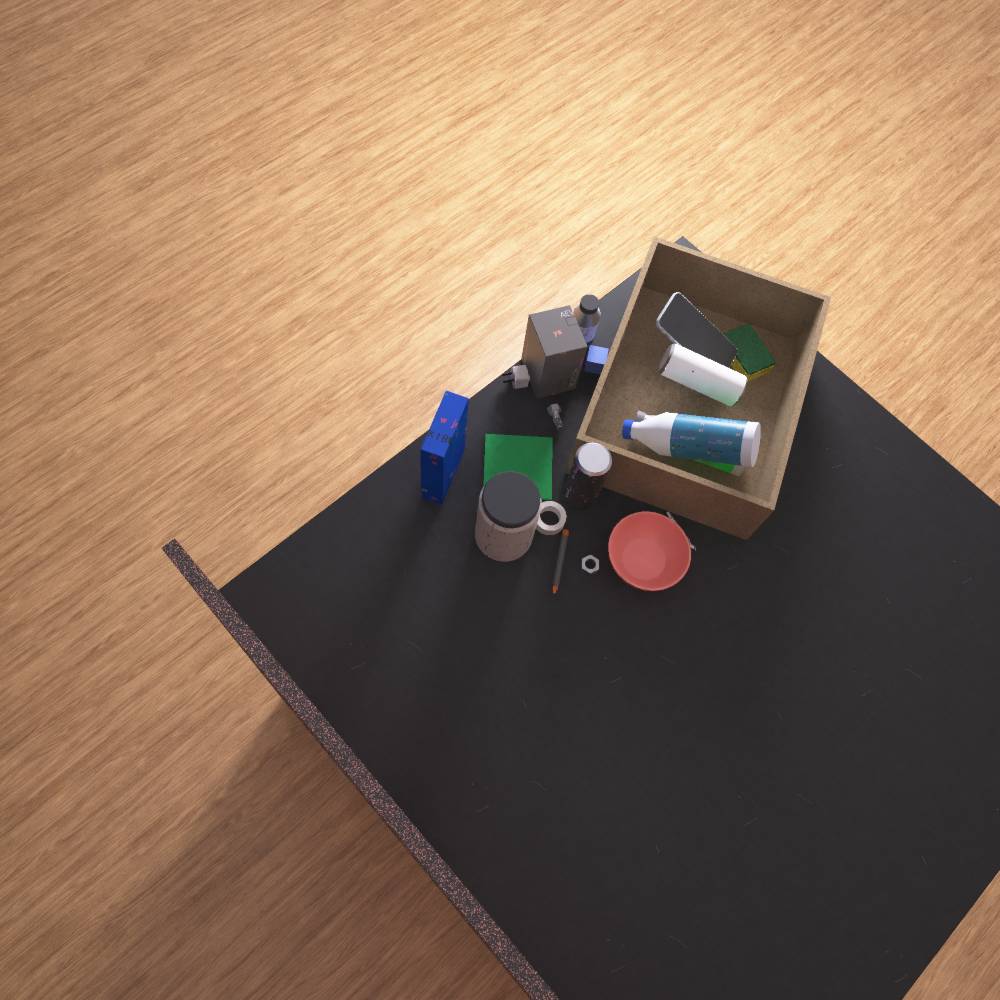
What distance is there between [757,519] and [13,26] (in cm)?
277.9

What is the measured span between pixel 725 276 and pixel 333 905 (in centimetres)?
144.7

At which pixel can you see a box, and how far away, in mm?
(553, 351), 1342 mm

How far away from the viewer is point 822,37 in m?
2.971

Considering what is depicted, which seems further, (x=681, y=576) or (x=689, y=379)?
(x=689, y=379)

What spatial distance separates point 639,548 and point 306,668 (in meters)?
0.522

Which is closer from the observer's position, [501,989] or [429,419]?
[501,989]

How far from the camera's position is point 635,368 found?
4.877 ft

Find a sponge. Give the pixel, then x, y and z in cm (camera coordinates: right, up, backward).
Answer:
(750,353), at (41.5, 24.3, -147.6)

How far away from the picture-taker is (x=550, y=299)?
8.117 feet

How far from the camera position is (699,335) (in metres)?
1.437

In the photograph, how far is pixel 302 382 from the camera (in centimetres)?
231.5

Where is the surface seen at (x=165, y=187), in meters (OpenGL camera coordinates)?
(-0.951, 0.888, -2.533)

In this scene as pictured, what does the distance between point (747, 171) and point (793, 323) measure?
142.8cm

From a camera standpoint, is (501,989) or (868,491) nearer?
(868,491)

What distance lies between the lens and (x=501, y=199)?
260.2 centimetres

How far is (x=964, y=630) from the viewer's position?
4.419ft

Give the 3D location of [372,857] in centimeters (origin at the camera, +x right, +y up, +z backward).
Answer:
(-26.9, -75.3, -187.8)

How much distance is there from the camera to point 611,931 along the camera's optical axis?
114.9cm
